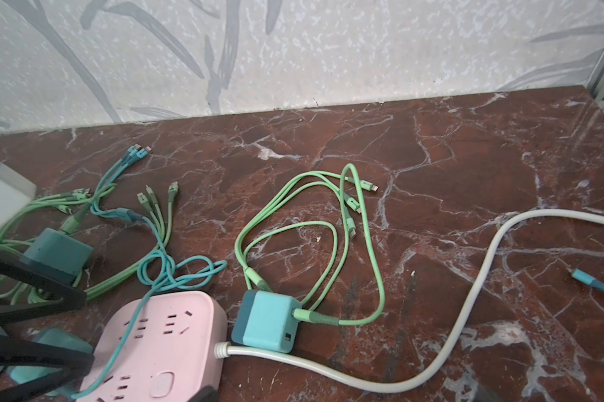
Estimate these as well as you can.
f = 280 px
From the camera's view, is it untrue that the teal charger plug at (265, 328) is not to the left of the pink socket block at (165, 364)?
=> no
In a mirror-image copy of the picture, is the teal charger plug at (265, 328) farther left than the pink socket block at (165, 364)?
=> yes
